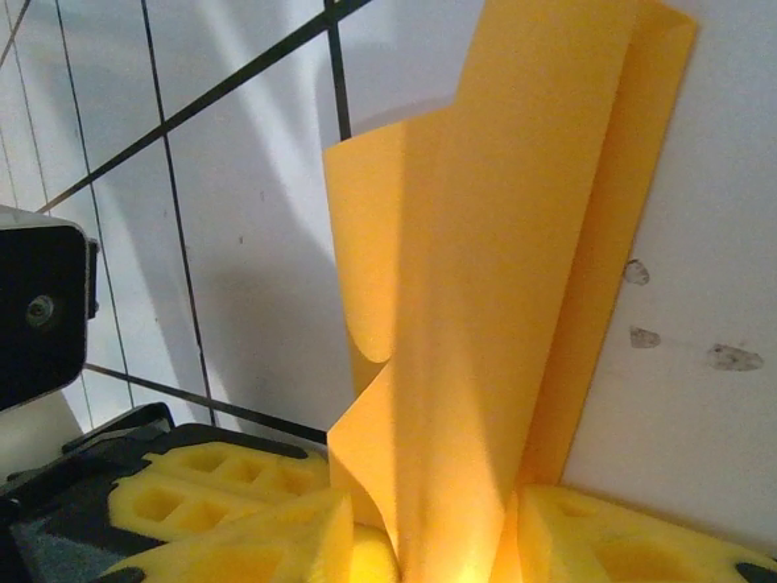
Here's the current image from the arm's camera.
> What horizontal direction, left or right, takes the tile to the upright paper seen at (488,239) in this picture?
right
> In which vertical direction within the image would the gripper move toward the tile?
up
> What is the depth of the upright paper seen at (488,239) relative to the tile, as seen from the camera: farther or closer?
closer
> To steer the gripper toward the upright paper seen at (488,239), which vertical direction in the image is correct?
up
